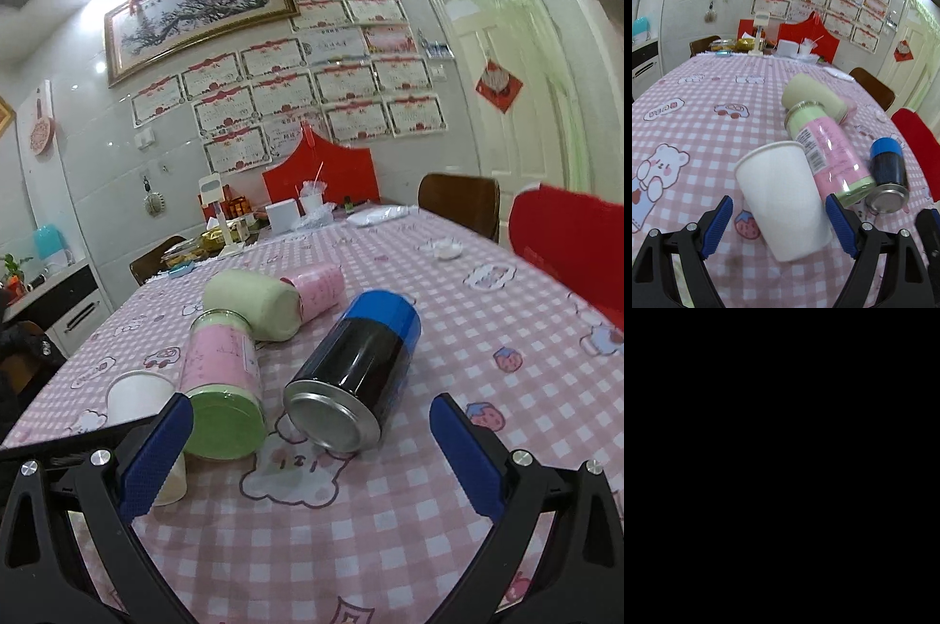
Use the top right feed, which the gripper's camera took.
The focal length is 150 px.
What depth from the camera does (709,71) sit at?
13.60 inches

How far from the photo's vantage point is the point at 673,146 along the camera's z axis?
16.1 cm

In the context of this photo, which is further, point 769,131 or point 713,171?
point 769,131

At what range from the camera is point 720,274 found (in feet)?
0.294

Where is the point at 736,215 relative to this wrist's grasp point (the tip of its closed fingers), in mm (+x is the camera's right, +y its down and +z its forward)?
(-44, 23, 4)

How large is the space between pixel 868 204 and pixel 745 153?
18.3 cm

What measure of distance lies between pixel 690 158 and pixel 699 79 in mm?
272

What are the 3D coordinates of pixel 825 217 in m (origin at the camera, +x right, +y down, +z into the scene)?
(0.033, 0.052, 0.109)

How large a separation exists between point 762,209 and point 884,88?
85.9 cm

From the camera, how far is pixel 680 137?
17.4 centimetres

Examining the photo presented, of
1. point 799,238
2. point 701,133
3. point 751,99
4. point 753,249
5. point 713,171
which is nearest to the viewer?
point 799,238

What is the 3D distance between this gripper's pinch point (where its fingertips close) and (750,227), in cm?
4.4

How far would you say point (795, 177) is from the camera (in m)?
0.108

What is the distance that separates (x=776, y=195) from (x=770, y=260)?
7.3cm

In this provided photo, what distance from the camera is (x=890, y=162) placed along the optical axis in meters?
0.162

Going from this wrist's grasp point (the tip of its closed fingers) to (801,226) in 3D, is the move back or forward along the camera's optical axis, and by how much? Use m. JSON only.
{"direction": "back", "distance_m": 0.035}

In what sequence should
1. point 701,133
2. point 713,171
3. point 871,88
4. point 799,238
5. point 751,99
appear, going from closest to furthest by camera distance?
point 799,238
point 713,171
point 701,133
point 751,99
point 871,88

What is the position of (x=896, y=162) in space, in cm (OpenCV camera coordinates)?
(15.3, 1.0, 15.8)

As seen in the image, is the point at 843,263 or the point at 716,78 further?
the point at 716,78

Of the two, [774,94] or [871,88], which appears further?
[871,88]

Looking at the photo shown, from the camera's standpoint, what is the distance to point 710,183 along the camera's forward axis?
0.148 metres

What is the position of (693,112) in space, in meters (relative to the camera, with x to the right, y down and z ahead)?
(-0.163, -0.076, 0.215)

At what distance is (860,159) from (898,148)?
0.110 m

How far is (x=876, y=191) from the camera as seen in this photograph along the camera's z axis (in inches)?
5.90

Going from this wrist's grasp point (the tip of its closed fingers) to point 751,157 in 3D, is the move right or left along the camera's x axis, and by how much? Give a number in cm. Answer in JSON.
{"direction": "left", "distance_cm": 1.9}

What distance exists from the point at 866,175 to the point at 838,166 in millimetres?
30

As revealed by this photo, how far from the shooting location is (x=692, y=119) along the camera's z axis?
203mm
